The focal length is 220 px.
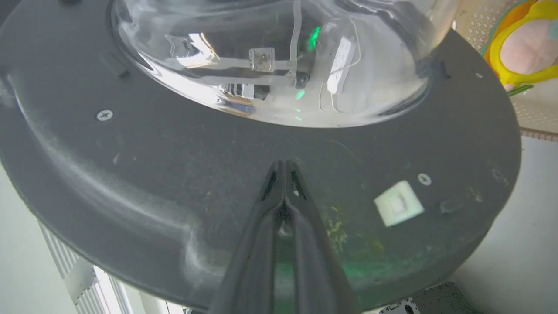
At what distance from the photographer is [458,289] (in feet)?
1.615

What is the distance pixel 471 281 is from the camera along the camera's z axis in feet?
1.574

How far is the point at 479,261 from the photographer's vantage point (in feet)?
1.550

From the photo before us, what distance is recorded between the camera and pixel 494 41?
0.335m

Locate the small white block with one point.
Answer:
(399,203)

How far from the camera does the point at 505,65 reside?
11.96 inches

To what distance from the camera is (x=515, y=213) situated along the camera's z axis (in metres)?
0.407

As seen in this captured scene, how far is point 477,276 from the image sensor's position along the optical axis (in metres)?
0.471

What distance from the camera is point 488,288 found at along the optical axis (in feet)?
1.457
